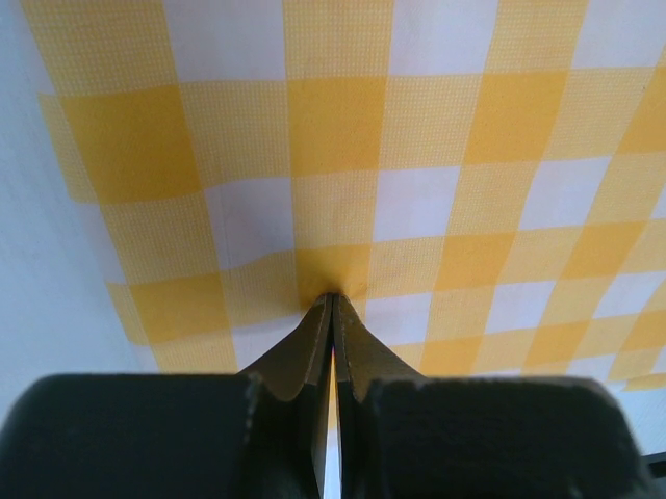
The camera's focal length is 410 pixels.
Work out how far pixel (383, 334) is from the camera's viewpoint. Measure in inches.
6.4 in.

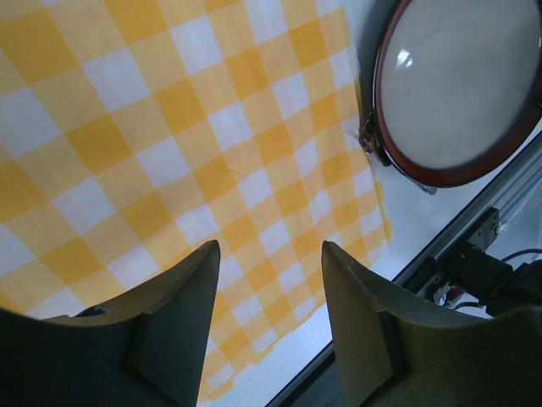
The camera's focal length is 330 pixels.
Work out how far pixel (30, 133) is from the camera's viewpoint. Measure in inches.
6.3 in.

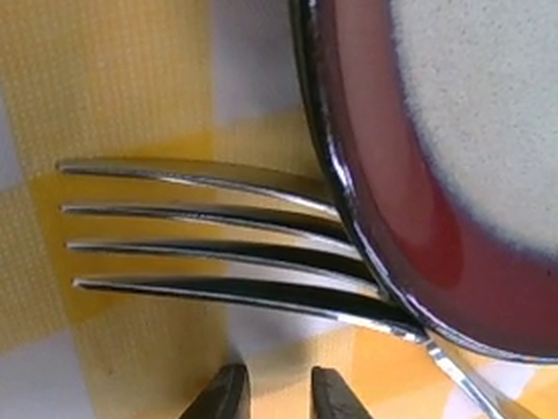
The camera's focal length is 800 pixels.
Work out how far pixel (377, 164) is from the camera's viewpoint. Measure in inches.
3.9 in.

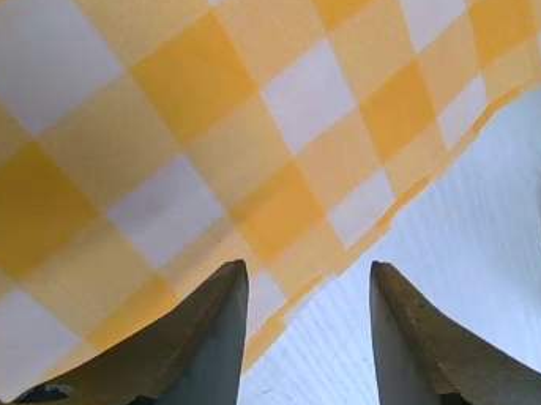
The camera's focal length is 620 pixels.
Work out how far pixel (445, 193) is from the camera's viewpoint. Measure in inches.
9.3 in.

